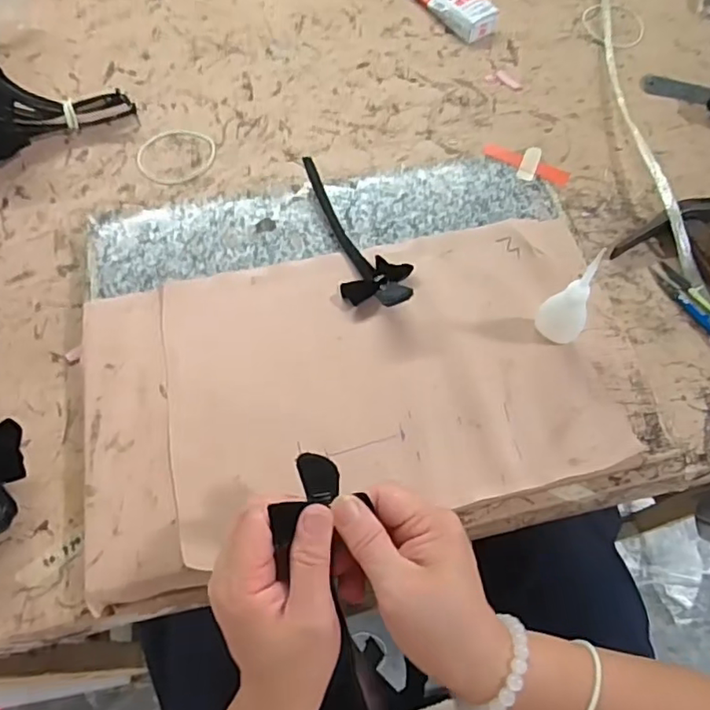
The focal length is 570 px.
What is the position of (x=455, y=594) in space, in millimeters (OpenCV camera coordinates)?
(52, 122, 287)

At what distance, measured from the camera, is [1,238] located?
51.3 centimetres

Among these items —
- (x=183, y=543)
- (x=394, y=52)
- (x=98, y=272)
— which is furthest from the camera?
(x=394, y=52)

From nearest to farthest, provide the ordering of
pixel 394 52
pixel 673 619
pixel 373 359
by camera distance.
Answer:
1. pixel 373 359
2. pixel 394 52
3. pixel 673 619

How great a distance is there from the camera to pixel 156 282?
1.528 feet

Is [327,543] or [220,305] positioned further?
[220,305]

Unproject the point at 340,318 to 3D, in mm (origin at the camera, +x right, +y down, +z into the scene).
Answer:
(-10, -27, 442)

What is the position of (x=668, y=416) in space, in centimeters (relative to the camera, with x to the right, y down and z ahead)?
(24.2, 4.8, 42.1)

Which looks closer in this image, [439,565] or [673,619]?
[439,565]

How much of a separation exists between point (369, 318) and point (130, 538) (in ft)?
0.73

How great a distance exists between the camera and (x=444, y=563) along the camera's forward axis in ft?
0.96

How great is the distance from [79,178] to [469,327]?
37.8 cm

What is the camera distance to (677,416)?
421 millimetres

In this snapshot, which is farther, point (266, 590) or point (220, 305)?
point (220, 305)

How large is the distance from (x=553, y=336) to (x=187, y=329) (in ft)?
0.91

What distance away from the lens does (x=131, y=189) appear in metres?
0.53

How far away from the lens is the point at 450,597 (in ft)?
0.94

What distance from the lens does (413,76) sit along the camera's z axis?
585mm

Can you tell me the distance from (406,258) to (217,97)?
0.28 metres

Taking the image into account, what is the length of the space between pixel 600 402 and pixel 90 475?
14.11 inches

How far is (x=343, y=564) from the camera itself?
0.31 m

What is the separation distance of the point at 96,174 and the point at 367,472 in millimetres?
379

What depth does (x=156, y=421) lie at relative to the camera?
411 millimetres
